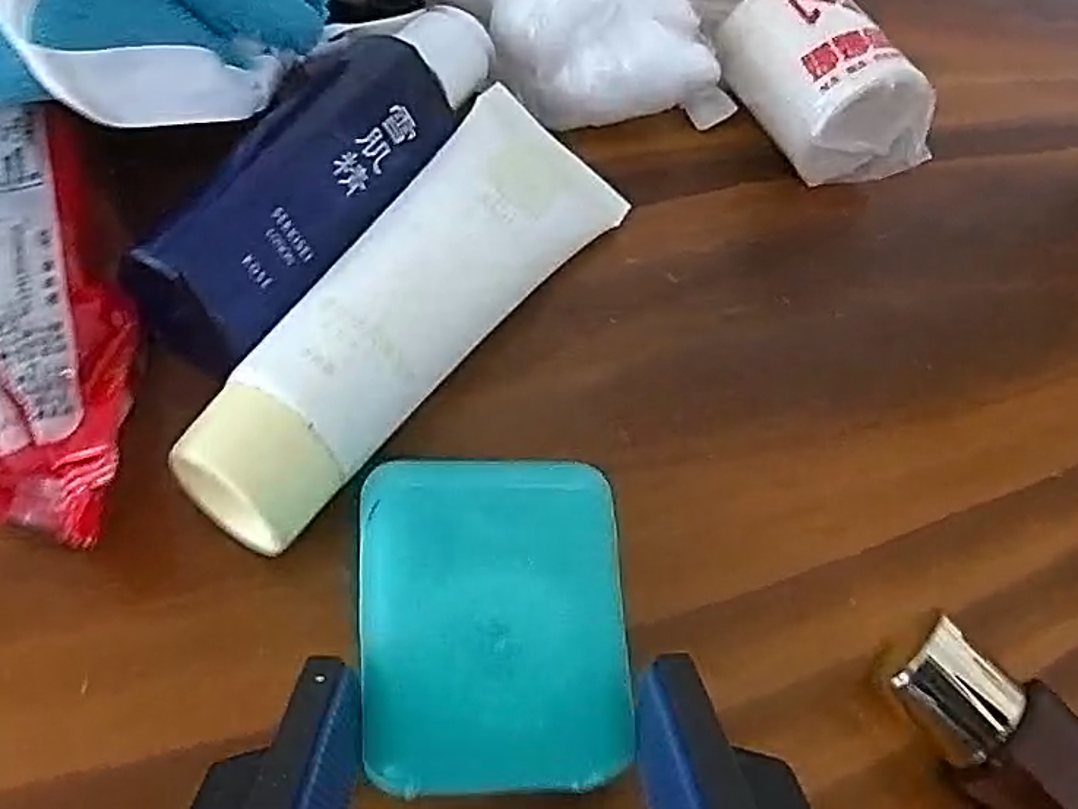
Verify: width of the teal plastic case > 2.8 inches?
no
For this image, determine the depth of the teal plastic case. Roughly is fine.
Close to 5 inches.
